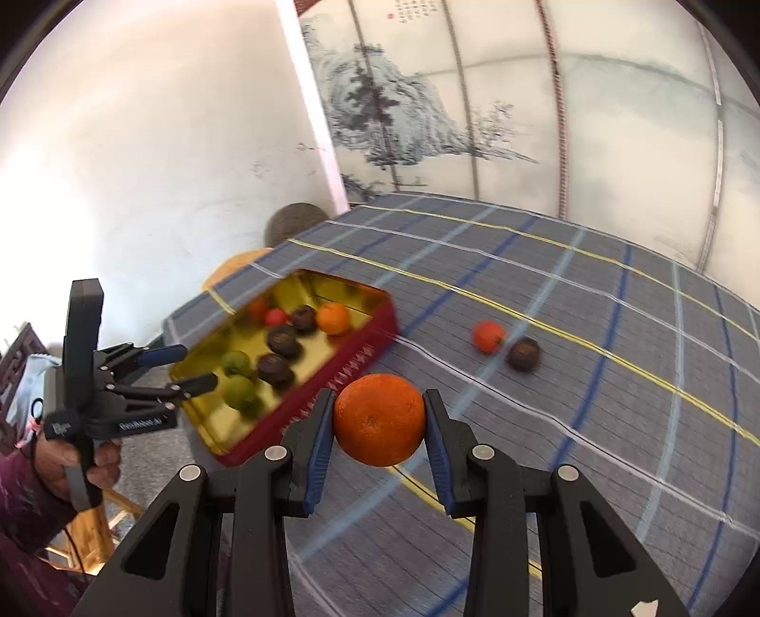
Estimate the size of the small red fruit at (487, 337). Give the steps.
Real size ≈ 3.3 cm
Edges: (481, 352), (494, 321)
Size in pixels = sqrt((494 - 481)^2 + (352 - 321)^2) = 34 px
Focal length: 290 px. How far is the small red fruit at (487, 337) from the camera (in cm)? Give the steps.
Depth = focal length * real size / size in pixels = 290 * 3.3 / 34 = 28.1 cm
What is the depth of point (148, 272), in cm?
128.6
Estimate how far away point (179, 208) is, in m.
1.270
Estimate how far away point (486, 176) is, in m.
1.025
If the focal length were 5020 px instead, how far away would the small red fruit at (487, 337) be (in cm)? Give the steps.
Depth = focal length * real size / size in pixels = 5020 * 3.3 / 34 = 487.2 cm
